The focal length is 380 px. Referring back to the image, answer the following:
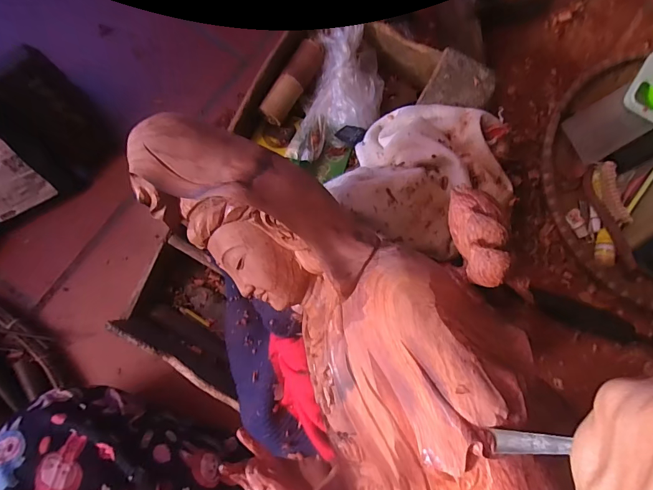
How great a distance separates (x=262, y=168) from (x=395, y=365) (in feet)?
0.387

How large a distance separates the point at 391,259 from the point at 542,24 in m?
0.514

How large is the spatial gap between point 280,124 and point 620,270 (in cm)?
42.7

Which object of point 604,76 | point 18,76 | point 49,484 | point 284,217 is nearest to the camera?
point 284,217

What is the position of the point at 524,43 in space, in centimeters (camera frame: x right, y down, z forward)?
(26.7, -27.0, 50.4)

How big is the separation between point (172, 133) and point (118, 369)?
361 millimetres

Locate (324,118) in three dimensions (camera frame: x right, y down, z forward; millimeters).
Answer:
(-1, -136, 409)

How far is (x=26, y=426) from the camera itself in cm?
32.2

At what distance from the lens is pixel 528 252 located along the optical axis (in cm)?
46.6

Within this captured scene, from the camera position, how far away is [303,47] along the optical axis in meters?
0.402

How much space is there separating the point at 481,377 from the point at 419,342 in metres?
0.028

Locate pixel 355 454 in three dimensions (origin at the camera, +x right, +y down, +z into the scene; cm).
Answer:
(1.5, 10.7, 19.4)

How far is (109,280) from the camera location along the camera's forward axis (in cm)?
46.0

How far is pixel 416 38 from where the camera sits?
503 millimetres

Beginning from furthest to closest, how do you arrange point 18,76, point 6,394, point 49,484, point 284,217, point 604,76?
1. point 604,76
2. point 6,394
3. point 18,76
4. point 49,484
5. point 284,217

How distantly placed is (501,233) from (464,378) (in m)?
0.068

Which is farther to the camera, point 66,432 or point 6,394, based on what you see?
point 6,394

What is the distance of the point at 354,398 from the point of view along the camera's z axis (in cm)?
18.6

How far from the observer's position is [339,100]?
0.392 m

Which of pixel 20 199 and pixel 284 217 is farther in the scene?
pixel 20 199

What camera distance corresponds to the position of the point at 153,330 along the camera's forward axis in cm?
39.5

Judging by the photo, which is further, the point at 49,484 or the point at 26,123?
the point at 26,123

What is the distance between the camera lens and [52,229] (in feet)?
1.543
